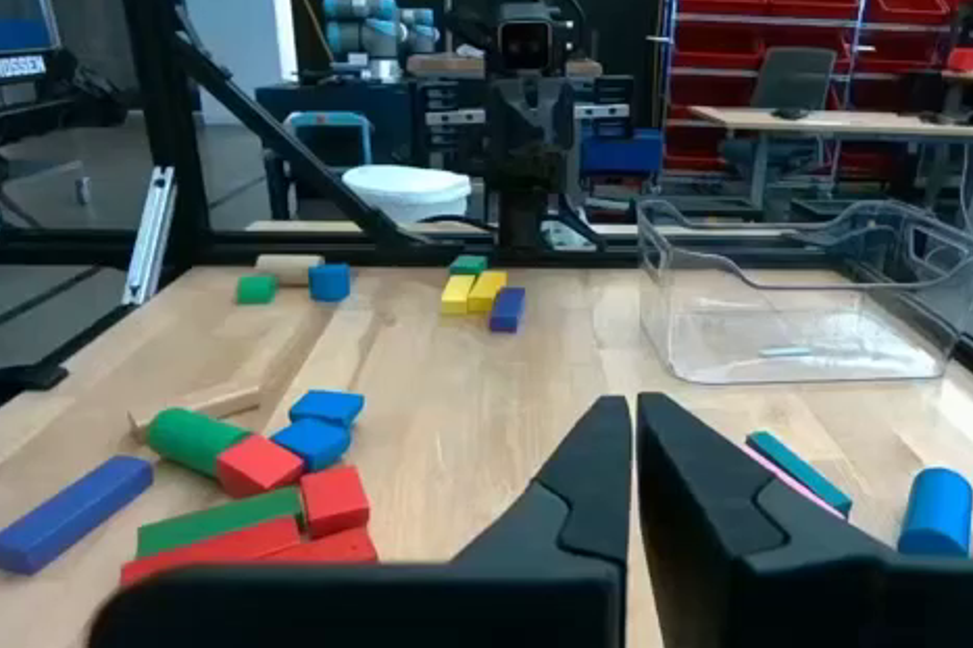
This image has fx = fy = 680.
Q: If the image were rotated by four quarter turns, would the red block located at (334, 488) sit on the right or left? Format: JSON
A: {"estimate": "left"}
Q: Which side edge of the image is the red block located at (334, 488) not nearer to than the blue bar block located at (23, 549), right or left? Format: JSON
A: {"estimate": "left"}
